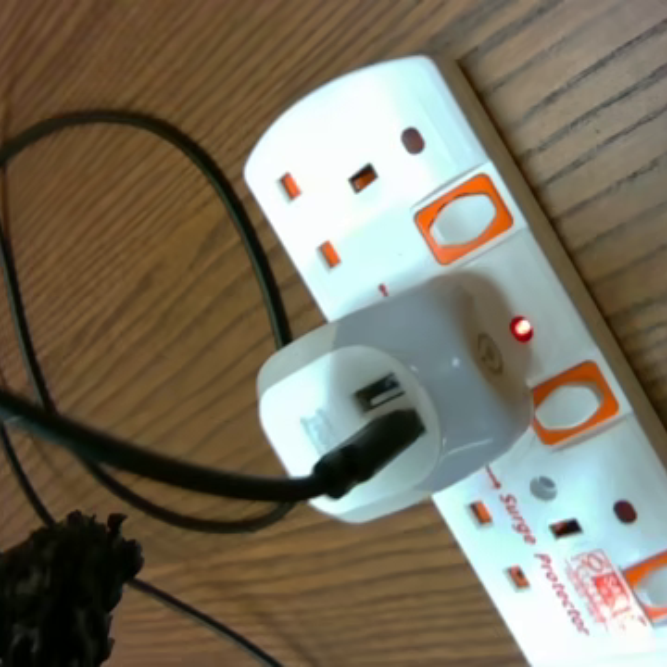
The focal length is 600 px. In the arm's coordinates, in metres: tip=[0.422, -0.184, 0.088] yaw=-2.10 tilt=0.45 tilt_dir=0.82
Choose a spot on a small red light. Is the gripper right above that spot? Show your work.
Small red light: at (519, 325)
Going straight down, the gripper lands at: (496, 434)
Error right in the image ≈ -0.004 m
Error up in the image ≈ 0.015 m
Image right, in the arm's axes = (cos(yaw), sin(yaw)) = (cos(-2.10), sin(-2.10)) = (-0.505, -0.863)
Image up, in the arm's axes = (-sin(yaw), cos(yaw)) = (0.863, -0.505)
Move = error right × image right + error up × image up = -0.004 × (-0.505, -0.863) + 0.015 × (0.863, -0.505) = (0.015, -0.004) m
New position = tip + move = (0.422, -0.184) + (0.015, -0.004) = (0.437, -0.188) m
Distance to move = √(0.015² + (-0.004)²) = 0.016 m
Lined up (within 0.02 m)? 0.016 < 0.02, so yes
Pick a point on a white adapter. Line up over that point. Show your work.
White adapter: at (415, 354)
Going straight down, the gripper lands at: (496, 434)
Error right in the image ≈ -0.017 m
Error up in the image ≈ 0.017 m
Image right, in the arm's axes = (cos(yaw), sin(yaw)) = (cos(-2.10), sin(-2.10)) = (-0.505, -0.863)
Image up, in the arm's axes = (-sin(yaw), cos(yaw)) = (0.863, -0.505)
Move = error right × image right + error up × image up = -0.017 × (-0.505, -0.863) + 0.017 × (0.863, -0.505) = (0.023, 0.006) m
New position = tip + move = (0.422, -0.184) + (0.023, 0.006) = (0.445, -0.178) m
Distance to move = √(0.023² + 0.006²) = 0.024 m
Lined up before moving (within 0.02 m)? 0.024 ≥ 0.02, so no
